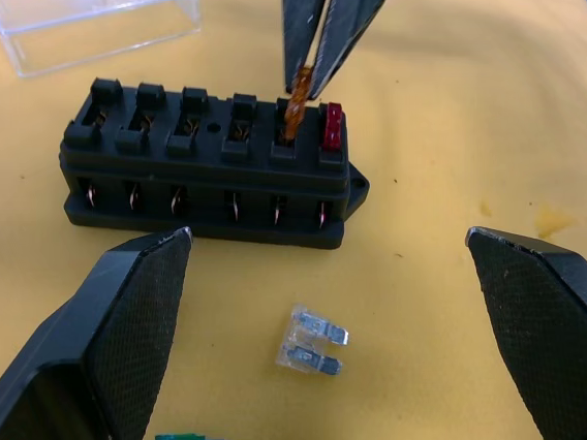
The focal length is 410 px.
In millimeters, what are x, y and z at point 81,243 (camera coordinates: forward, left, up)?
(144, 75, -8)

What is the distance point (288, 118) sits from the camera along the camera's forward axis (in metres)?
0.130

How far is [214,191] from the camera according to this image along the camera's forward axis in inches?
5.50

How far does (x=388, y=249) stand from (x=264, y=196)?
0.051m

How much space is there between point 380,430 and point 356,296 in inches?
1.62

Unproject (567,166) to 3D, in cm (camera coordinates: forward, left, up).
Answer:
(19.1, -13.0, 2.5)

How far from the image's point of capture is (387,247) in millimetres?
154

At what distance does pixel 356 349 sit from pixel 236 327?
3.9cm

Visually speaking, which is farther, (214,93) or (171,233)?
(214,93)

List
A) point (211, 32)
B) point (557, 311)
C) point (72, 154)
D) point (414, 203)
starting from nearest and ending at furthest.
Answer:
point (557, 311), point (72, 154), point (414, 203), point (211, 32)

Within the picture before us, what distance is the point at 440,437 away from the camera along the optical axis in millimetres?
117

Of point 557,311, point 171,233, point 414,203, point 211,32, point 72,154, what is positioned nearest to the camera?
point 557,311

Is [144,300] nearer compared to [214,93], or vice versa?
[144,300]

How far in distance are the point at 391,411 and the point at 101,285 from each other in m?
0.092

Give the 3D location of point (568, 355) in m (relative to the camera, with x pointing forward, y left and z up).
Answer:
(0.067, -0.045, -0.022)

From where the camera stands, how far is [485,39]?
0.834 feet

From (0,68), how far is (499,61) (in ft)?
0.882

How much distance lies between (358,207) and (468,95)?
10.6cm

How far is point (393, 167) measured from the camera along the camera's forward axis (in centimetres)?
17.7

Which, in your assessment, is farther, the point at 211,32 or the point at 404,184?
the point at 211,32

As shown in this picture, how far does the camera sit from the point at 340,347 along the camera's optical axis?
0.424 ft

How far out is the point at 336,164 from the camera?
133 mm

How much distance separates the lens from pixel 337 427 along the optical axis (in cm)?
11.7
